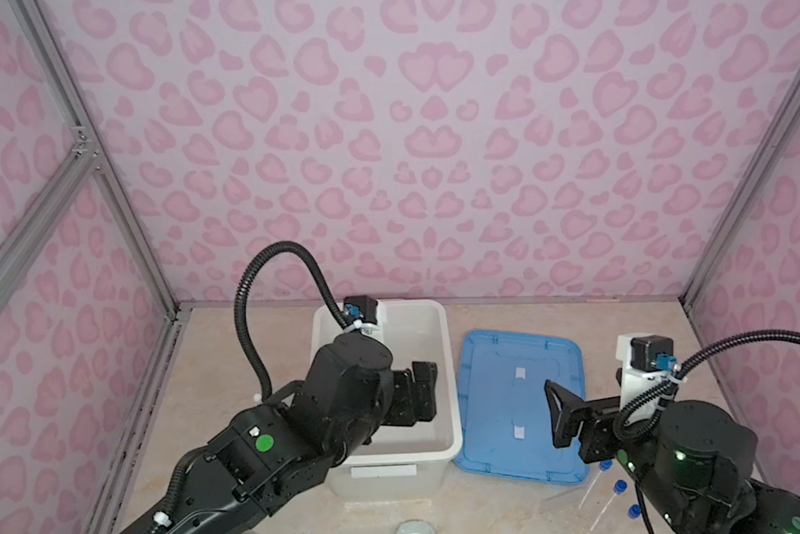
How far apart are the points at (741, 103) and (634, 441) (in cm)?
72.4
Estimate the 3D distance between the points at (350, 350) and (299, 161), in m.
0.644
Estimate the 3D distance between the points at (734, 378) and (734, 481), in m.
0.814
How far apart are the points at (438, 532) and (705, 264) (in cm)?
81.9
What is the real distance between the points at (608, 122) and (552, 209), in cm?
18.9
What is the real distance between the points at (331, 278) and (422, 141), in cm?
37.6
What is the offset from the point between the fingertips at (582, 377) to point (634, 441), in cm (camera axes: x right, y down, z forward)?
1.5, 5.7, -11.1
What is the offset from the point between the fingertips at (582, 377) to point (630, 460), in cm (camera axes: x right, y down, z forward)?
1.0, 7.5, -11.5
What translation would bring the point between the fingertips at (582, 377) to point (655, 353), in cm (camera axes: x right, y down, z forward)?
2.4, -3.0, -13.6
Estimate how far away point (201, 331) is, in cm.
119.4
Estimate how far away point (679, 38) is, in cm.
85.8
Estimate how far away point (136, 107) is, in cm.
92.3
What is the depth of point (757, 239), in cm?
104.4
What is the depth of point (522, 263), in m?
1.191
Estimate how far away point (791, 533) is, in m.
0.443
